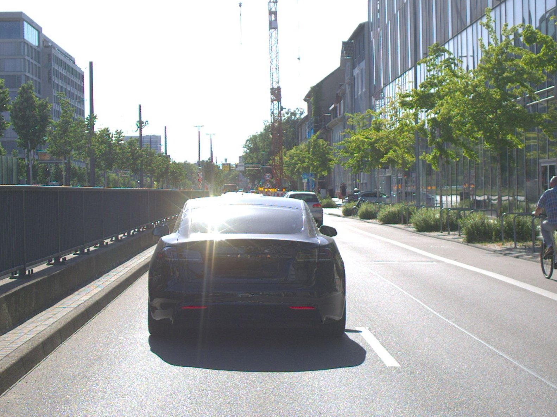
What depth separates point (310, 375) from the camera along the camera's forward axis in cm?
971

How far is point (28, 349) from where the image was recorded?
9.91m

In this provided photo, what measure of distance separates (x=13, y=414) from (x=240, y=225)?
3.62m

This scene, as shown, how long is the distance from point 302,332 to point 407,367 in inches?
58.1

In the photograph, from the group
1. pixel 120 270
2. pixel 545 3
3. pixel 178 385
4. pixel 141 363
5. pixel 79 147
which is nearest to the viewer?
pixel 178 385

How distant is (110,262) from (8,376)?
1025 centimetres

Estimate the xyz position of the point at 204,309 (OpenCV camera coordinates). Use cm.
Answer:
(-67, 91, 1095)

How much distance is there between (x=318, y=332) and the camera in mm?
11334

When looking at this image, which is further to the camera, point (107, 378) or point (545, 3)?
point (545, 3)

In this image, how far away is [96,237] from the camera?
18504mm

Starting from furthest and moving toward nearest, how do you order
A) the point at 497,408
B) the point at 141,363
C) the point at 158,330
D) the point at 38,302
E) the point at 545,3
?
the point at 545,3
the point at 38,302
the point at 158,330
the point at 141,363
the point at 497,408

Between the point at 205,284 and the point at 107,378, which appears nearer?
the point at 107,378

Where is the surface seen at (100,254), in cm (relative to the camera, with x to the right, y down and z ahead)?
(-263, 67, 1776)

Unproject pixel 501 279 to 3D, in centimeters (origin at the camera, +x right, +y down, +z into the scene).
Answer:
(371, 118, 2017)

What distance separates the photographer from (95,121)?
7385cm

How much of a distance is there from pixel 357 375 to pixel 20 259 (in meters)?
4.44

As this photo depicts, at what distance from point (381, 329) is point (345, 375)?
11.1 ft

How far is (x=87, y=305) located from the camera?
45.0ft

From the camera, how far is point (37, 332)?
11.1 metres

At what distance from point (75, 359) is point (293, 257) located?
216cm

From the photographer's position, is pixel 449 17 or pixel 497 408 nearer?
pixel 497 408

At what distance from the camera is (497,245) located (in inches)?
1263

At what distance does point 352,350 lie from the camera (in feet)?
37.0
